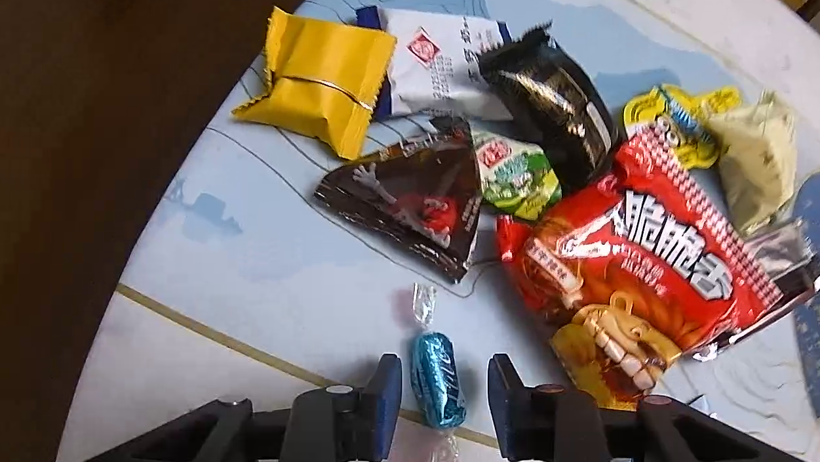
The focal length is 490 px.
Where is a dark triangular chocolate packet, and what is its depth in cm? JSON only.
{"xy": [411, 205], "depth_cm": 16.8}
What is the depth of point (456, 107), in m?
0.21
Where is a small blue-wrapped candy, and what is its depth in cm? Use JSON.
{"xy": [438, 388], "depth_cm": 16.2}
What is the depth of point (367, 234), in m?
0.19
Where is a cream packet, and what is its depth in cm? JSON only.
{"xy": [758, 159], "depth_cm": 21.7}
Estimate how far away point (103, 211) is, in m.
0.84
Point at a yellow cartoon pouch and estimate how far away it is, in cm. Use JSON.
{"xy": [666, 121], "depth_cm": 24.1}
